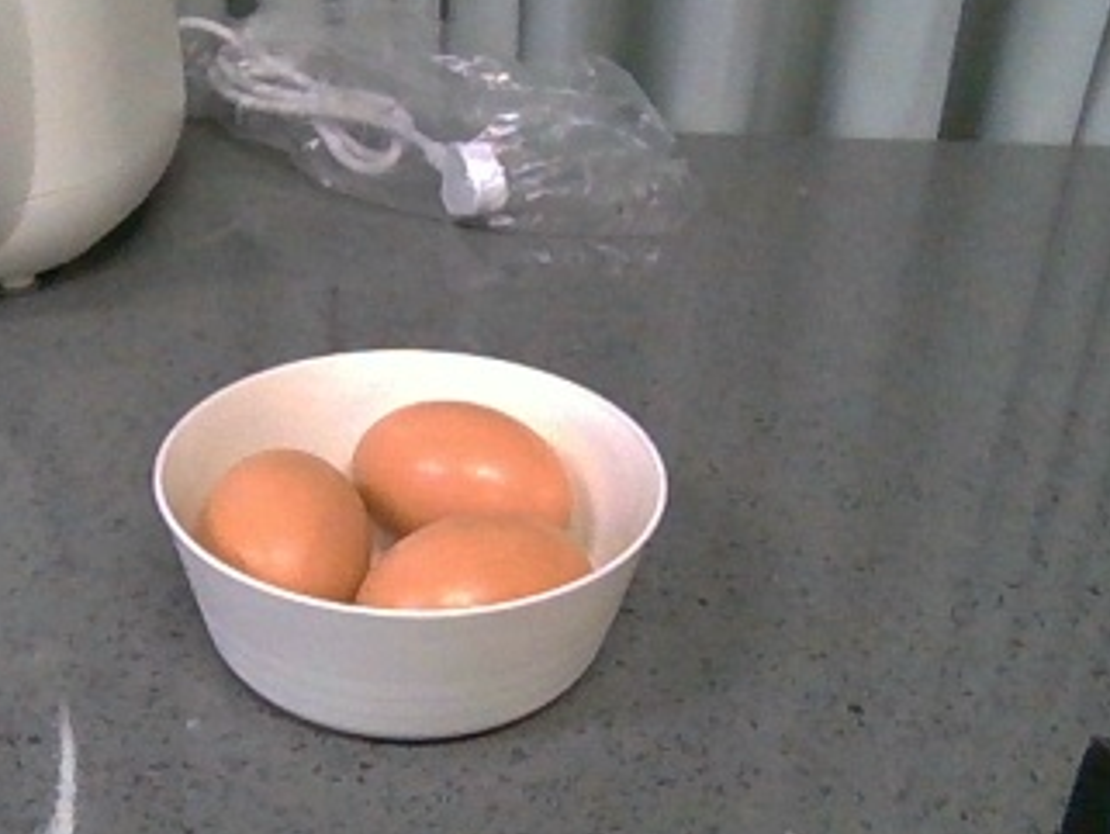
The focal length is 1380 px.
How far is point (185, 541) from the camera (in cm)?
29.4
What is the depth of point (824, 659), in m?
0.337
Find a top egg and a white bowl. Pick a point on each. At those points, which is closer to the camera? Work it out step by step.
Top egg: at (440, 458), depth ≈ 34.3 cm
White bowl: at (371, 673), depth ≈ 28.7 cm
Depths: 28.7 < 34.3
Closer: white bowl
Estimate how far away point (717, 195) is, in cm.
62.4
